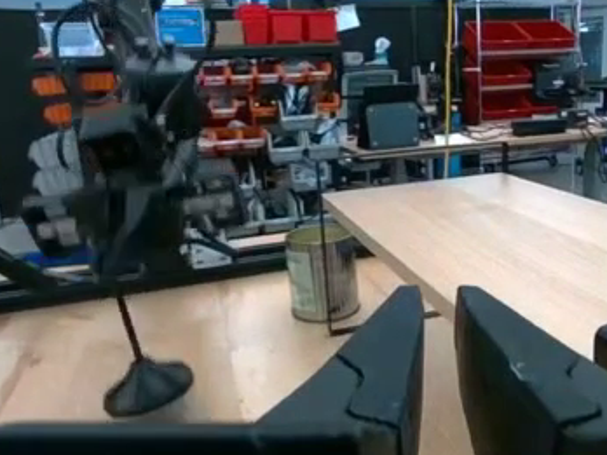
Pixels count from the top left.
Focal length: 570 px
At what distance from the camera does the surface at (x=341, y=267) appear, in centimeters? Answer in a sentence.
Seen from the camera, the surface at (x=341, y=267) lies at a depth of 60.8 cm.
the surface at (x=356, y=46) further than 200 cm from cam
Yes.
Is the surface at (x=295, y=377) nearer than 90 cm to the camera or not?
Yes.
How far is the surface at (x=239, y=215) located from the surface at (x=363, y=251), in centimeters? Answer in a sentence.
The distance from the surface at (x=239, y=215) to the surface at (x=363, y=251) is 38.6 cm.
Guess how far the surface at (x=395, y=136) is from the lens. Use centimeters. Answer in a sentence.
From the viewpoint of this photo, the surface at (x=395, y=136) is 262.7 cm away.
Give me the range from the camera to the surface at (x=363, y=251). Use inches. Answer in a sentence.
The range from the camera to the surface at (x=363, y=251) is 33.1 in.
